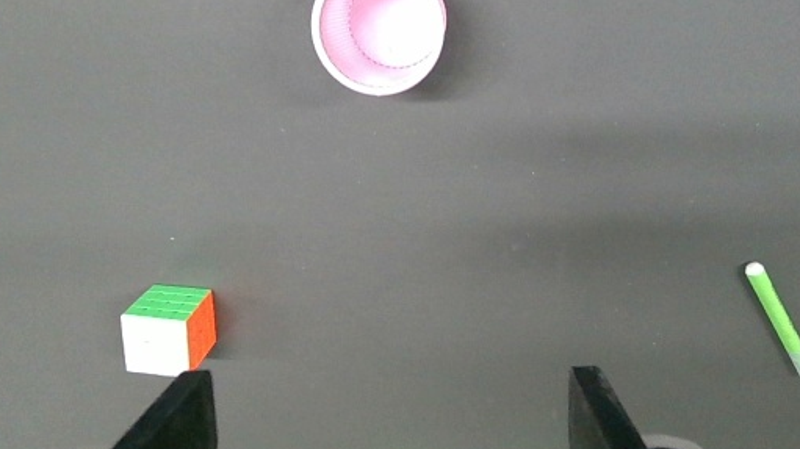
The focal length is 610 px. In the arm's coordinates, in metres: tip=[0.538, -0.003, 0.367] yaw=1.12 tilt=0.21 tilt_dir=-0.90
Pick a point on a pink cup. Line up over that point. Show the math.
Pink cup: pixel (376, 11)
Spot straight below the gripper: (459, 132)
Error right in the image: about -0.066 m
Error up in the image: about 0.102 m
Image right, in the arm's axes = (cos(yaw), sin(yaw)) = (cos(1.12), sin(1.12)) = (0.436, 0.900)
Image up, in the arm's axes = (-sin(yaw), cos(yaw)) = (-0.900, 0.436)
Move = error right * image right + error up * image up = -0.066 * (0.436, 0.900) + 0.102 * (-0.900, 0.436) = (-0.121, -0.015) m
New position = tip + move = (0.538, -0.003) + (-0.121, -0.015) = (0.417, -0.018) m
Distance to move = sqrt((-0.121)^2 + (-0.015)^2) = 0.122 m
Lined up before moving (within 0.02 m)? 0.122 >= 0.02, so no
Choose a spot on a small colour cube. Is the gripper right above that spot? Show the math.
Small colour cube: pixel (168, 327)
Spot straight below the gripper: (459, 132)
Error right in the image: about -0.260 m
Error up in the image: about -0.166 m
Image right, in the arm's axes = (cos(yaw), sin(yaw)) = (cos(1.12), sin(1.12)) = (0.436, 0.900)
Image up, in the arm's axes = (-sin(yaw), cos(yaw)) = (-0.900, 0.436)
Move = error right * image right + error up * image up = -0.260 * (0.436, 0.900) + (-0.166) * (-0.900, 0.436) = (0.036, -0.306) m
New position = tip + move = (0.538, -0.003) + (0.036, -0.306) = (0.574, -0.309) m
Distance to move = sqrt(0.036^2 + (-0.306)^2) = 0.308 m
Lined up (within 0.02 m)? 0.308 >= 0.02, so no
